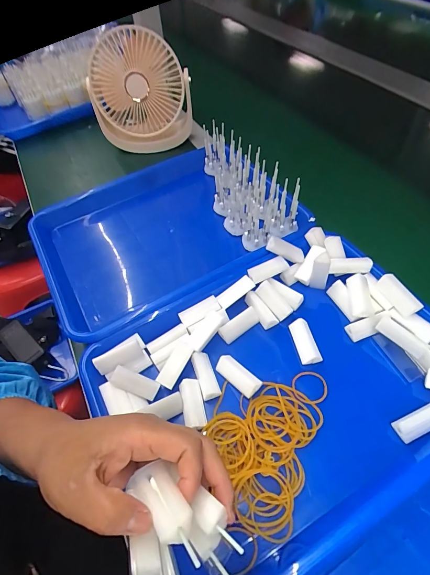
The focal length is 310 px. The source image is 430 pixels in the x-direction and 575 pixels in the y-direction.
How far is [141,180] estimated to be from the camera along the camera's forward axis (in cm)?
48.0

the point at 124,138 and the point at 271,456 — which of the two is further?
the point at 124,138

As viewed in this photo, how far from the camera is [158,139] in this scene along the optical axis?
0.558m

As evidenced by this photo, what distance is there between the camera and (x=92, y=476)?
182 mm

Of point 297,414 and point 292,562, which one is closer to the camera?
point 292,562

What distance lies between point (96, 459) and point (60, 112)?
643mm

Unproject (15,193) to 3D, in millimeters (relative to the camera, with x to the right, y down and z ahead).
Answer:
(-644, -302, 1019)

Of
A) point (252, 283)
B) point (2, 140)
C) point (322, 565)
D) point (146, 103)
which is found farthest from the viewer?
point (2, 140)

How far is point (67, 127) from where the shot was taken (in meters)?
0.606

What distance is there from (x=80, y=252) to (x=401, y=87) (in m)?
1.212

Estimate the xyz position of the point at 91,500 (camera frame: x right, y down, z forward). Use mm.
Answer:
(-67, 116, 171)

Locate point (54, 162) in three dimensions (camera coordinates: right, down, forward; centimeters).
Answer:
(-29.3, -22.8, 57.7)

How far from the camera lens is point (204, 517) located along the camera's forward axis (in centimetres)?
18.7

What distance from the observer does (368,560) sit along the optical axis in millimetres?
232

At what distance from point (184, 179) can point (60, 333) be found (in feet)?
1.604

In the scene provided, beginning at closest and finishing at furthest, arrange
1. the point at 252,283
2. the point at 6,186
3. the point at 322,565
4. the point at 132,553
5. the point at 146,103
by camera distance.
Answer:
the point at 132,553 → the point at 322,565 → the point at 252,283 → the point at 146,103 → the point at 6,186

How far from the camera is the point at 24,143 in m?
0.581

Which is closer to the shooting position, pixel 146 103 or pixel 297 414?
pixel 297 414

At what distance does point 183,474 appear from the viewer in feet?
0.621

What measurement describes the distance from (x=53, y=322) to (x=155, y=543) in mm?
676

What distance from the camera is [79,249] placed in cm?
44.0

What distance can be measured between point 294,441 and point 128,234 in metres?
0.337

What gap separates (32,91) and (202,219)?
1.415 ft
